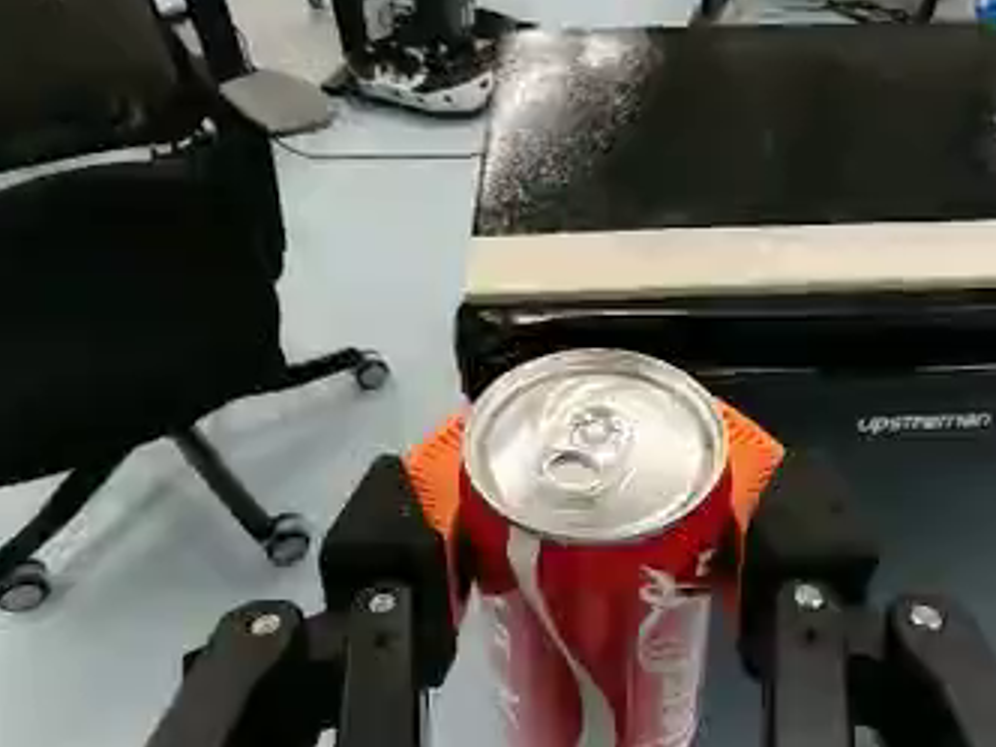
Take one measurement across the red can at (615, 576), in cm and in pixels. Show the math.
Real size ≈ 4.2 cm
Edges: (478, 576), (706, 576)
Size in the image = 706 − 478 = 228 px
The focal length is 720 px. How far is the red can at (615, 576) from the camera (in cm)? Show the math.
Distance = focal length × real size ÷ size in the image = 720 × 4.2 ÷ 228 = 13.3 cm
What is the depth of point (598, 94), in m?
0.528
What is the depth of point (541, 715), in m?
0.151
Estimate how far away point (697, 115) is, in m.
0.503
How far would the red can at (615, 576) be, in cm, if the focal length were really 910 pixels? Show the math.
Distance = focal length × real size ÷ size in the image = 910 × 4.2 ÷ 228 = 16.8 cm
